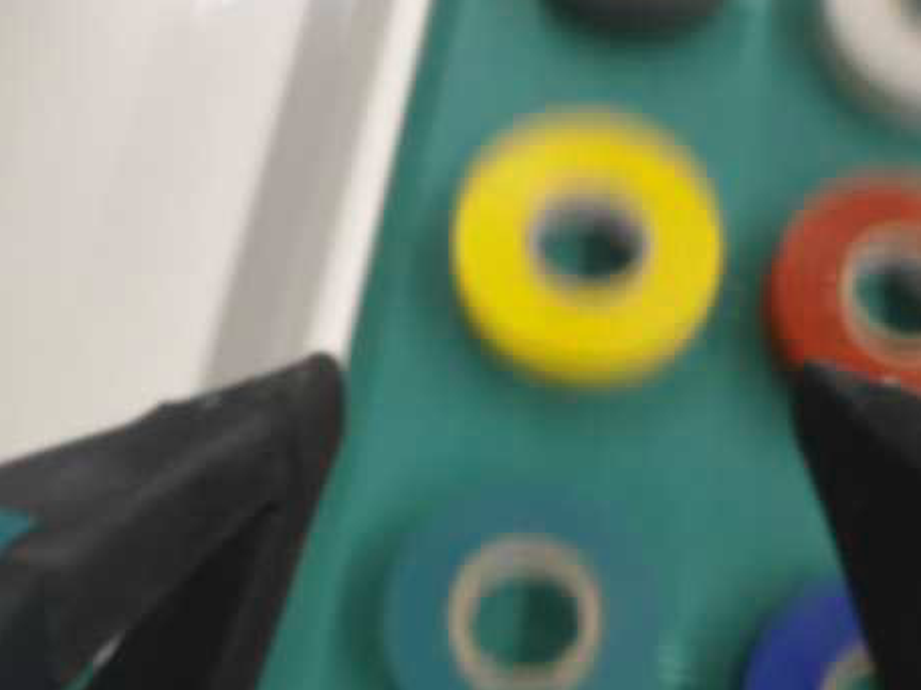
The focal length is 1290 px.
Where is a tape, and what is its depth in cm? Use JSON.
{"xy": [602, 172], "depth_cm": 37.3}
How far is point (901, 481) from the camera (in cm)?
12.0
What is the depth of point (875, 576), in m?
0.139
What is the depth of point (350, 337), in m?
0.368
